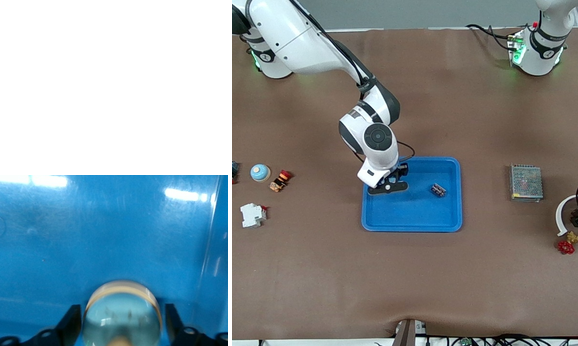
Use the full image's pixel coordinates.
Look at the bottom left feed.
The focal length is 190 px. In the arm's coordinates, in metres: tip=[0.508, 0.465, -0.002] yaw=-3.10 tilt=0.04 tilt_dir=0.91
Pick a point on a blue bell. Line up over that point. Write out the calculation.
Blue bell: at (122, 302)
Where the gripper would land: (122, 310)
Offset right in the image ≈ 0.003 m
Offset up in the image ≈ 0.022 m
Image right, in the arm's axes = (cos(yaw), sin(yaw)) = (cos(-3.10), sin(-3.10)) = (-0.999, -0.042)
Image up, in the arm's axes = (-sin(yaw), cos(yaw)) = (0.042, -0.999)
Move = offset right · image right + offset up · image up = 0.003 · (-0.999, -0.042) + 0.022 · (0.042, -0.999) = (-0.002, -0.022) m
Goal = tip + move = (0.508, 0.465) + (-0.002, -0.022) = (0.506, 0.443) m
Distance to move = √((-0.002)² + (-0.022)²) = 0.022 m
Lined up before the move (within 0.02 m)? 0.022 ≥ 0.02, so no
